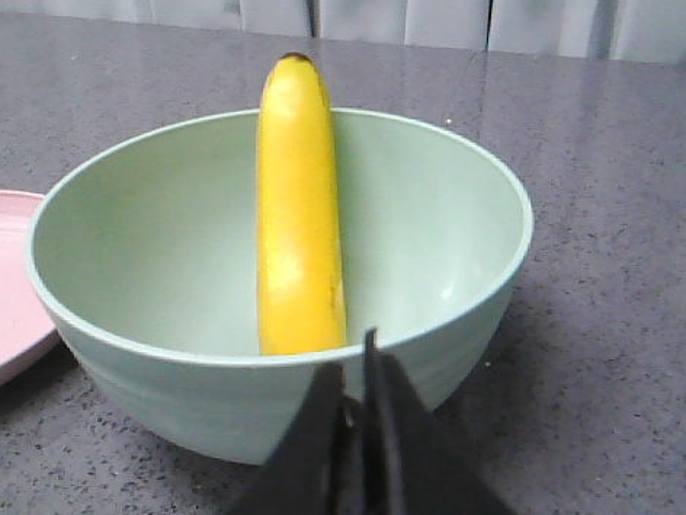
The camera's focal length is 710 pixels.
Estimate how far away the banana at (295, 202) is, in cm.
33.7
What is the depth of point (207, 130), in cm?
36.9
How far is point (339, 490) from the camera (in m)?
0.083
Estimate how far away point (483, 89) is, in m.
0.673
